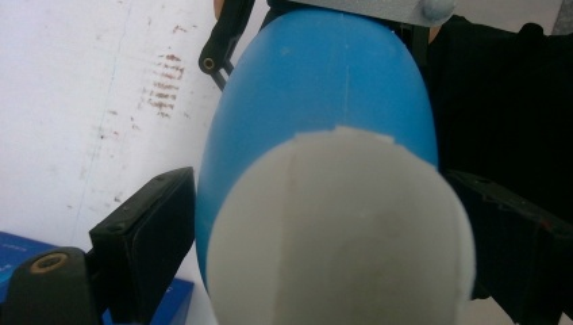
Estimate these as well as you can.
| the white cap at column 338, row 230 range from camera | 5.6cm |
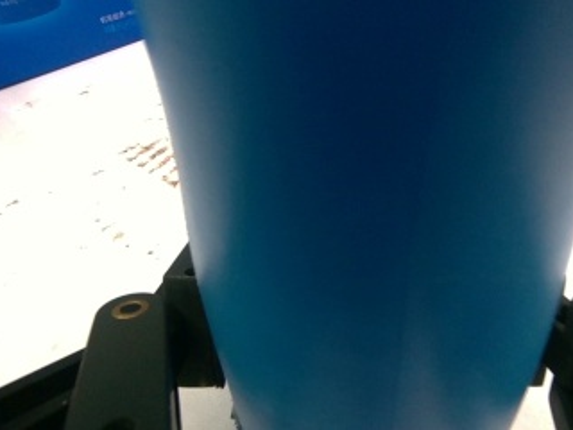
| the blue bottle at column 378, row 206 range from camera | 4.2cm |
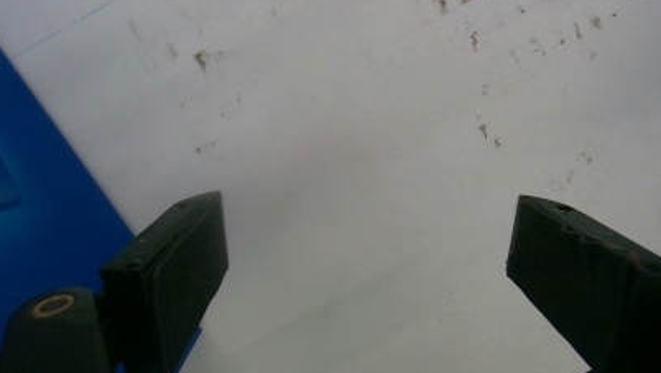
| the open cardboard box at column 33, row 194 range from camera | 13.4cm |
